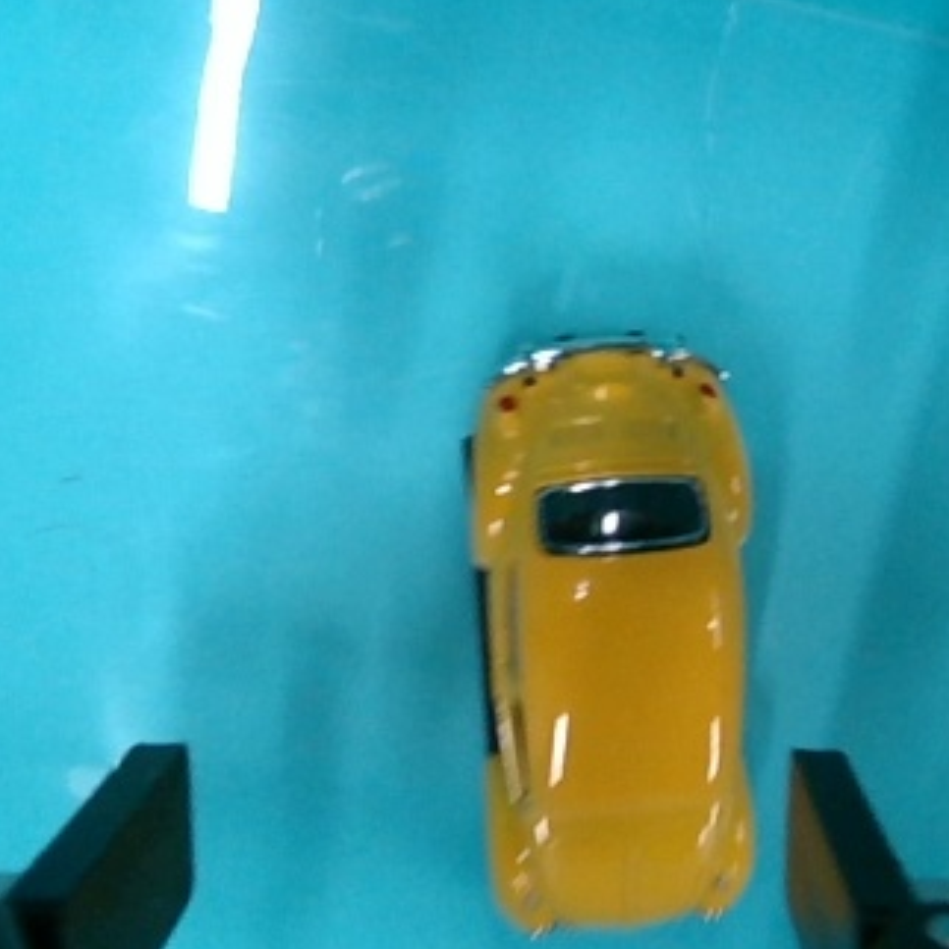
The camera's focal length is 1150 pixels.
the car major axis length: 0.088 m
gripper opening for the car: 0.039 m
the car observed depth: 0.163 m
